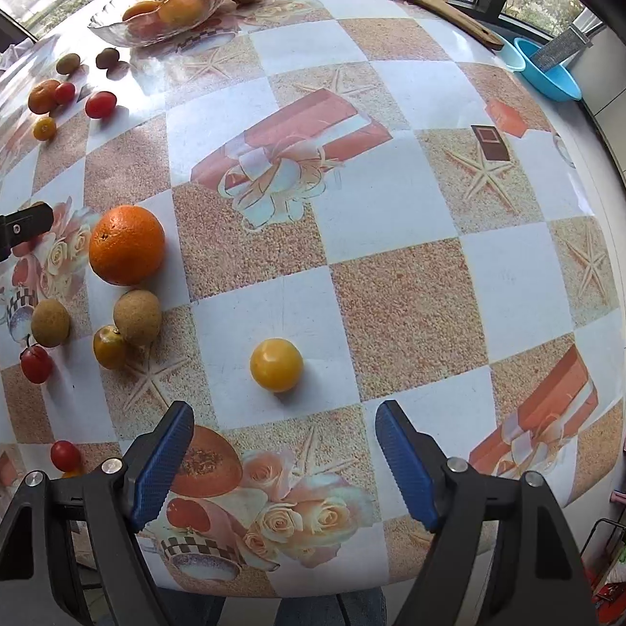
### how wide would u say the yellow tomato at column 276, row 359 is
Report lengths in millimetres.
22mm

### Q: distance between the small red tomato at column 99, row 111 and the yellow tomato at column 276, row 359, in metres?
0.206m

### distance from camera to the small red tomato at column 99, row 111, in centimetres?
13.4cm

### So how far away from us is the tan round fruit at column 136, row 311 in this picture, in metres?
0.117m

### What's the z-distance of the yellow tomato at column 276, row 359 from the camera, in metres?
0.115m

